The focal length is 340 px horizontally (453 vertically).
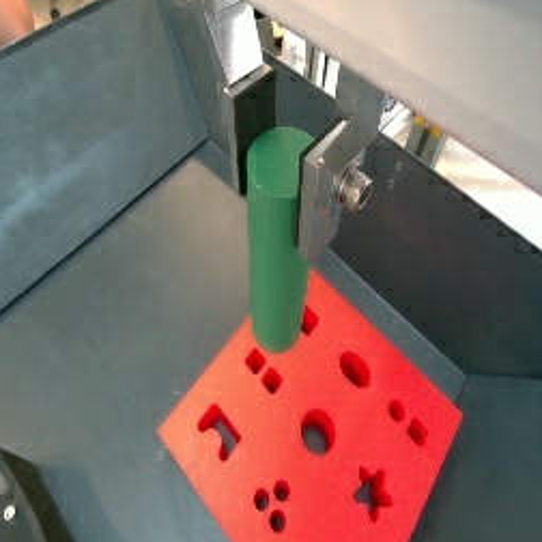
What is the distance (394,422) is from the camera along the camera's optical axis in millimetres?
353

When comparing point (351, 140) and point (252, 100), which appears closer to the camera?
point (351, 140)

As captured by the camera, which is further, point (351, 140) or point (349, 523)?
point (349, 523)

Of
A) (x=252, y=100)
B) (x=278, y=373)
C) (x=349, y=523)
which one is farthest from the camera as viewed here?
(x=278, y=373)

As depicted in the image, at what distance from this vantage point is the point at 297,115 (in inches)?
18.56

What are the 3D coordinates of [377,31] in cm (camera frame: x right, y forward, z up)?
(2.2, 6.9, 3.7)

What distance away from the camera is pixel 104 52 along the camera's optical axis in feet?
1.65

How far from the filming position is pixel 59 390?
1.326 feet

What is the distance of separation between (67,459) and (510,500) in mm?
454

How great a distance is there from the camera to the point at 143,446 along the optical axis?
1.249ft

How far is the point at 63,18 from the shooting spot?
476 millimetres

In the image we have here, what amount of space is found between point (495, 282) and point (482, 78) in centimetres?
35.1

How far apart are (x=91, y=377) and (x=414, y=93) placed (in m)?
0.45

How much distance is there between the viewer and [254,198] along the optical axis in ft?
0.45

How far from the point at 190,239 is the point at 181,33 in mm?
252

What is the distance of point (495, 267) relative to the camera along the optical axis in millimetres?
342

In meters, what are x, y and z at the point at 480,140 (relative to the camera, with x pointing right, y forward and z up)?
(0.040, 0.064, 0.019)

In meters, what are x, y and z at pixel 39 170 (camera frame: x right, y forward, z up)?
(-0.325, 0.462, 0.105)

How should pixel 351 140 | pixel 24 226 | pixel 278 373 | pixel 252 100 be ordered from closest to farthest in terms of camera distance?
pixel 351 140 → pixel 252 100 → pixel 278 373 → pixel 24 226

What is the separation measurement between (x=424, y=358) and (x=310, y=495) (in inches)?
8.41

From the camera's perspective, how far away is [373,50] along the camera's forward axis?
0.236 ft

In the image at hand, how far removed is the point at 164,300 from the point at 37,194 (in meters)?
0.21

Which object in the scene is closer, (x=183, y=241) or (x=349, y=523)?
(x=349, y=523)
